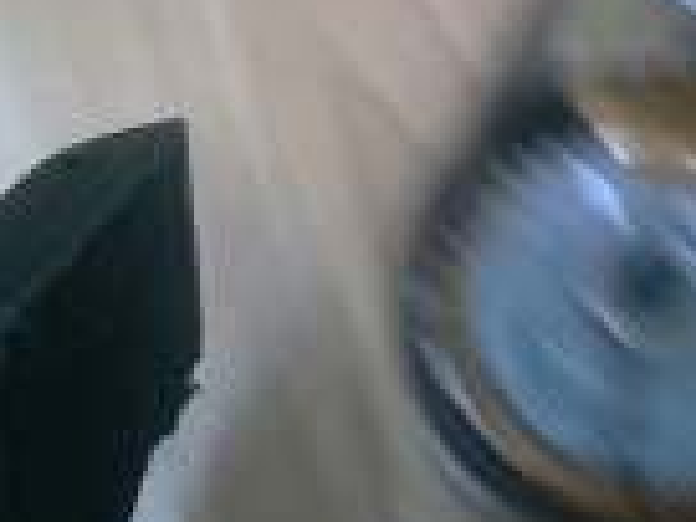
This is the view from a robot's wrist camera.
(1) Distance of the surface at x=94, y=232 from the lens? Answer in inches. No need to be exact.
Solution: 3 inches
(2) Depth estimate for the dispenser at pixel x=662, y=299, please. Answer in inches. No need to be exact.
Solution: 4 inches
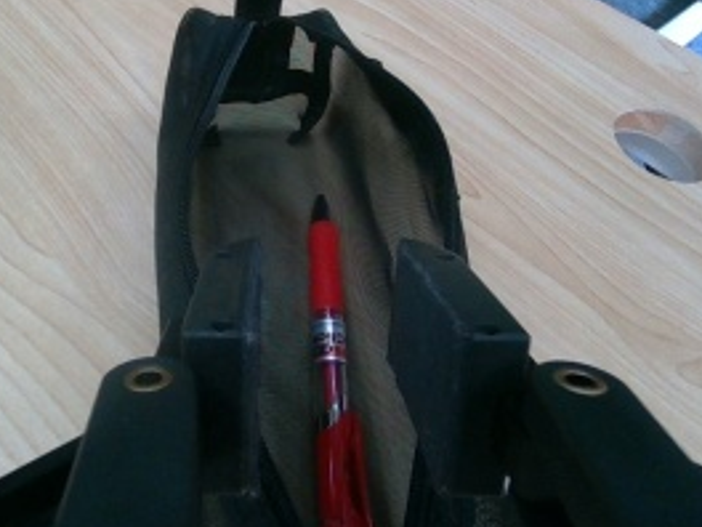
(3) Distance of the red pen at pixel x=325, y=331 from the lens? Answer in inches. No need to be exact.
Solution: 8 inches
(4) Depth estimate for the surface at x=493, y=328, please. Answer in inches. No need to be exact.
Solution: 3 inches
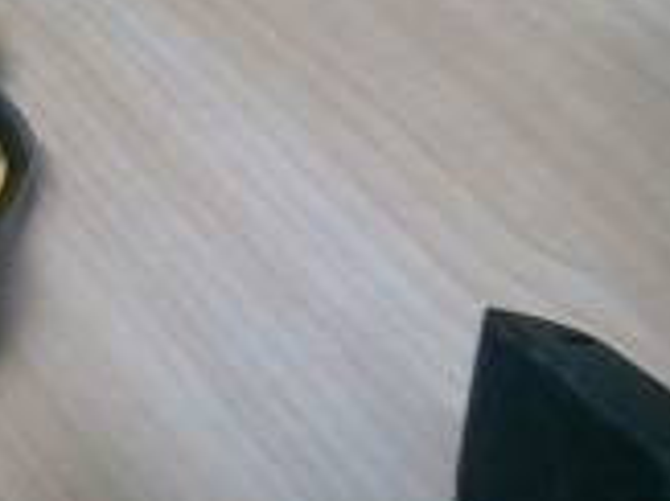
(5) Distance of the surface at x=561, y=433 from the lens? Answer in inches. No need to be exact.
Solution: 4 inches
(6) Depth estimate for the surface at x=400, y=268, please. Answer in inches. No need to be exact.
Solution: 7 inches
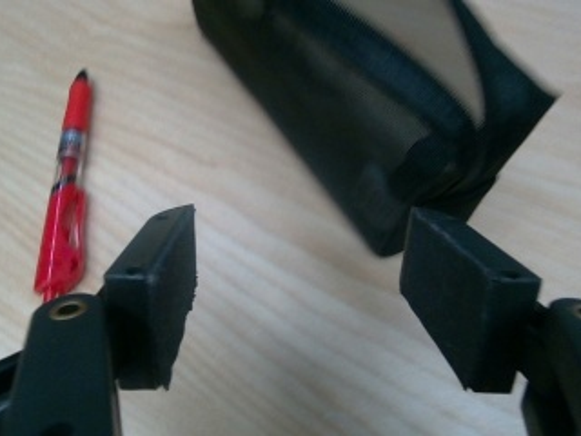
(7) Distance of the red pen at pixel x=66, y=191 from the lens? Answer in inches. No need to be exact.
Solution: 6 inches
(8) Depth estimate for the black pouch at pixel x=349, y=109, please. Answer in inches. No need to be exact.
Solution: 5 inches
